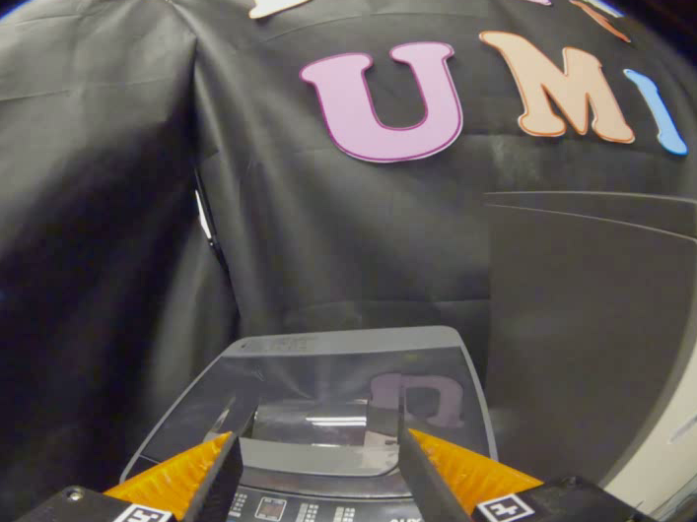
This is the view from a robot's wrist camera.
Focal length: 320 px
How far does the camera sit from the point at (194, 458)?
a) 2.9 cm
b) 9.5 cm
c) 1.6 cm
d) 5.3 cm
b)
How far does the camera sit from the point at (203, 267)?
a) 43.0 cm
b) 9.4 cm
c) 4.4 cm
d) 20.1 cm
a)
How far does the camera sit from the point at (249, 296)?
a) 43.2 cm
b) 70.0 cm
a)
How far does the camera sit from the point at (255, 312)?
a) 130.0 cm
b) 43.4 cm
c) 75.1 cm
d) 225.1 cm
b)
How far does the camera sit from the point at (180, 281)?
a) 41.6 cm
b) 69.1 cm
a)
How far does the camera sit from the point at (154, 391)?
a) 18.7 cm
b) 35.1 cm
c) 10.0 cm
b)
